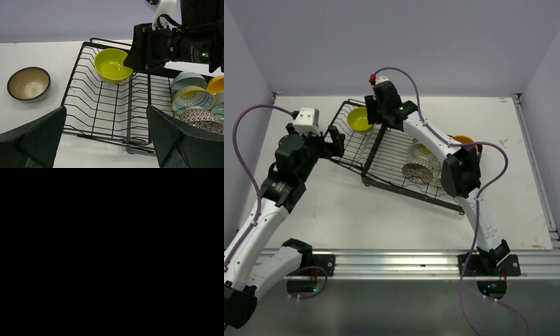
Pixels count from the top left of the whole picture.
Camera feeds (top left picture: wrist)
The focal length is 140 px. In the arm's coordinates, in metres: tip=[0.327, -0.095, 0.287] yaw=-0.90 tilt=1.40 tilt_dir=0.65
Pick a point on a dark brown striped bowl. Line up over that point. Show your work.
Dark brown striped bowl: pixel (28, 84)
Where the gripper would land: (97, 145)
Offset right in the picture ~ -0.226 m
Offset up in the picture ~ 0.172 m
Picture right, in the arm's axes = (cos(yaw), sin(yaw)) = (cos(-0.90), sin(-0.90)) = (0.622, -0.783)
Picture up, in the arm's axes = (-sin(yaw), cos(yaw)) = (0.783, 0.622)
Move = offset right * picture right + offset up * picture up = -0.226 * (0.622, -0.783) + 0.172 * (0.783, 0.622) = (-0.006, 0.284) m
Target = tip + move = (0.327, -0.095) + (-0.006, 0.284) = (0.321, 0.189) m
Length of the move = sqrt((-0.006)**2 + 0.284**2) = 0.284 m
Already lined up (within 0.02 m)? 0.284 >= 0.02, so no
